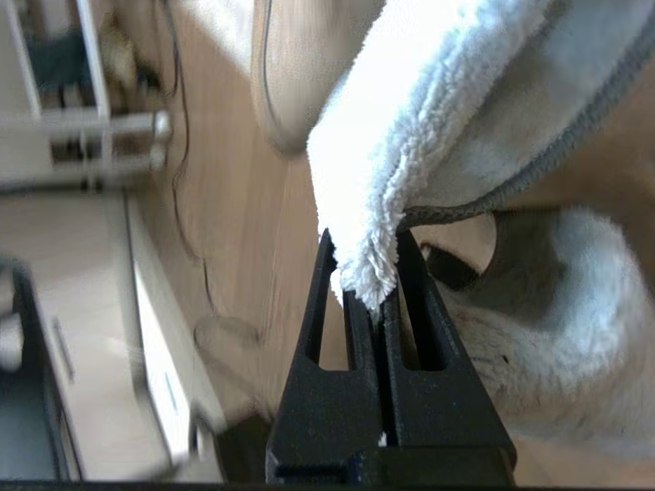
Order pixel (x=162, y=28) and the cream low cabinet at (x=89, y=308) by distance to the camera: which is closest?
pixel (x=162, y=28)
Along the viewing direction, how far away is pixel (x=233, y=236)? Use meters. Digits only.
0.944
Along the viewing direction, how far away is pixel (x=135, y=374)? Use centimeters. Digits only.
225.3
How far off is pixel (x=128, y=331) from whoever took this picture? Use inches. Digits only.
87.7
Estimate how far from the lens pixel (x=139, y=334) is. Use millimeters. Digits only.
2258
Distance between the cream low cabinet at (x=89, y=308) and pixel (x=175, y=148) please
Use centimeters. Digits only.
129.0
